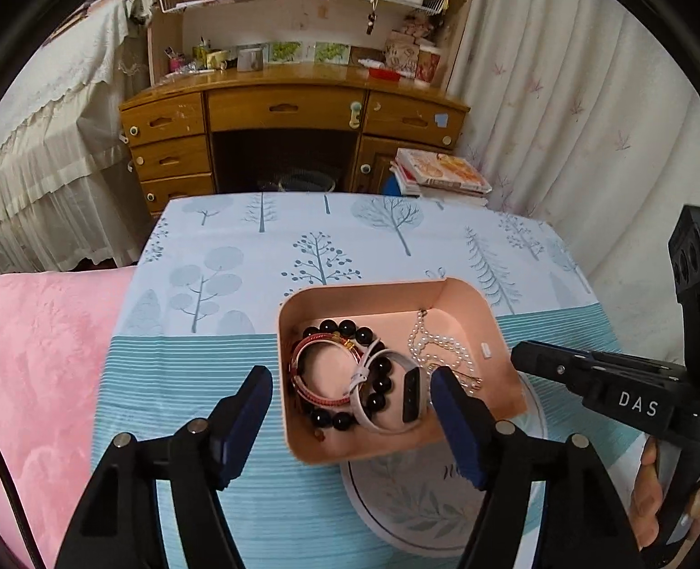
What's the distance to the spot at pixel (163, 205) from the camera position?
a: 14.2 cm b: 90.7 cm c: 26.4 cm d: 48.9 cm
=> b: 90.7 cm
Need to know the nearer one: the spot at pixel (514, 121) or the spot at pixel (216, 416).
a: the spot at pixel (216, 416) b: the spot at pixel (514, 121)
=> a: the spot at pixel (216, 416)
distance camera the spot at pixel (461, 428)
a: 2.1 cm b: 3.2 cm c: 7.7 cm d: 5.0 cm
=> c: 7.7 cm
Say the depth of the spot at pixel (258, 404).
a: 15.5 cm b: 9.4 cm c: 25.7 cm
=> b: 9.4 cm
